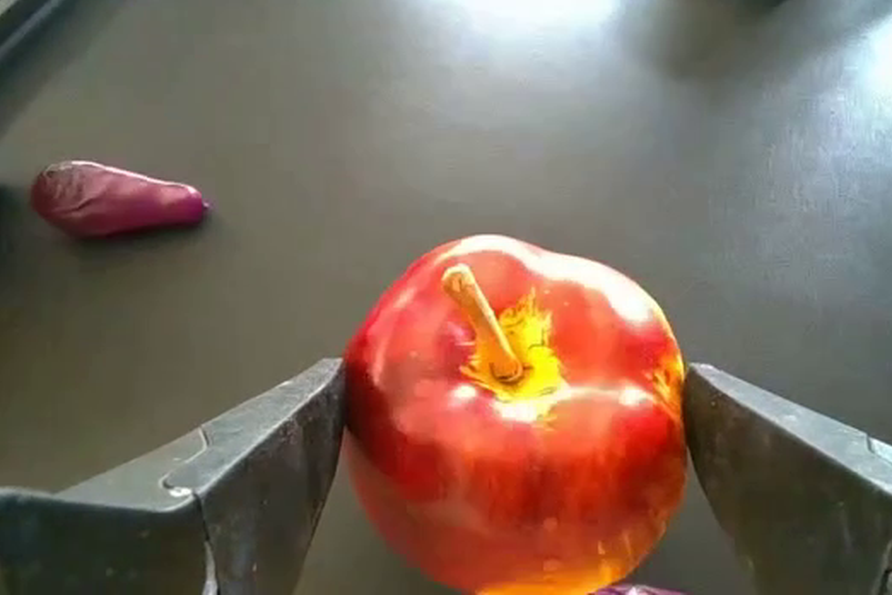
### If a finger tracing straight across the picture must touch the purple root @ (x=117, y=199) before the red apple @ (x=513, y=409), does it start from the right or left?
Left

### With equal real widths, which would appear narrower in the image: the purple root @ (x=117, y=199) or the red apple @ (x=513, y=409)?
The purple root

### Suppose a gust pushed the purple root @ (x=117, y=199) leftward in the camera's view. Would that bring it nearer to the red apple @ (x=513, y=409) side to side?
No

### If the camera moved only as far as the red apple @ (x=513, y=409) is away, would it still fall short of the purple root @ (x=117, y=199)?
Yes

